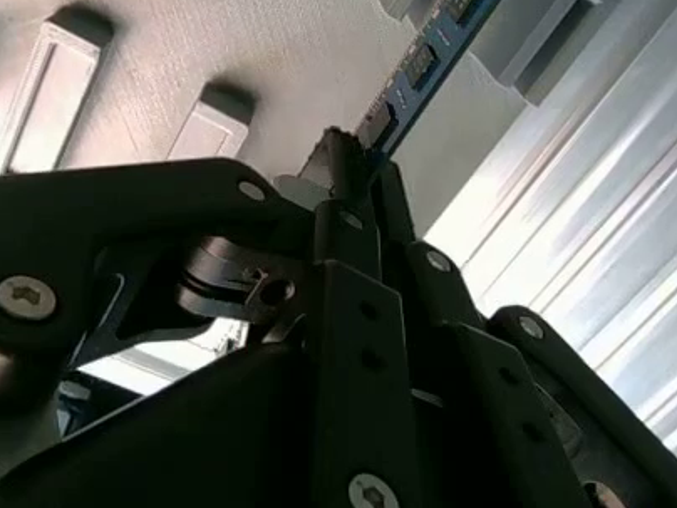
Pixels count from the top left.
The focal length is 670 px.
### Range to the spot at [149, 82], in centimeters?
Roughly 19.9 centimeters.

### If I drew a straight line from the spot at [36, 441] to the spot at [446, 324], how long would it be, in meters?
Roughly 0.064 meters.

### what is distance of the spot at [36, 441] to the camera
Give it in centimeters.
Roughly 7.4 centimeters.

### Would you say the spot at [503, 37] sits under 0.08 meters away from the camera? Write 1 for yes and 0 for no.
0

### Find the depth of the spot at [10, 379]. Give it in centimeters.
Roughly 7.1 centimeters.

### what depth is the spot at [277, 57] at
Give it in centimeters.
Roughly 19.7 centimeters.

